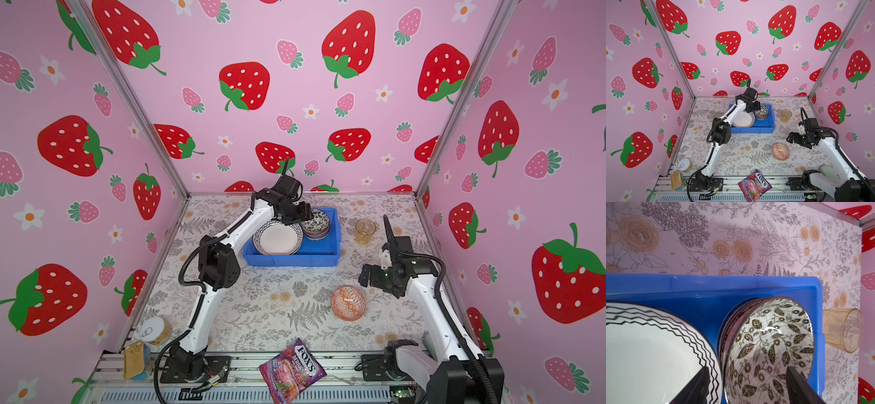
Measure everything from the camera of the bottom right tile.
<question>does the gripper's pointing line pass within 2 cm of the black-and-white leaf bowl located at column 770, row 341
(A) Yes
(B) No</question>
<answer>B</answer>
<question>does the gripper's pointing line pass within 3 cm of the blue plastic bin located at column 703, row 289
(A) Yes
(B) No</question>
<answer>B</answer>
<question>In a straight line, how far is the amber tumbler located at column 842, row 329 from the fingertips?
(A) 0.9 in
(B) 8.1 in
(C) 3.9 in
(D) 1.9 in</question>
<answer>B</answer>
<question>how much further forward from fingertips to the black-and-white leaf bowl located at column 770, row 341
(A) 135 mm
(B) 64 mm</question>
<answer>B</answer>
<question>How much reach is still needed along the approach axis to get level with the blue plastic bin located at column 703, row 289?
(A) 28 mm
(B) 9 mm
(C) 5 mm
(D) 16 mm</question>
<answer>A</answer>
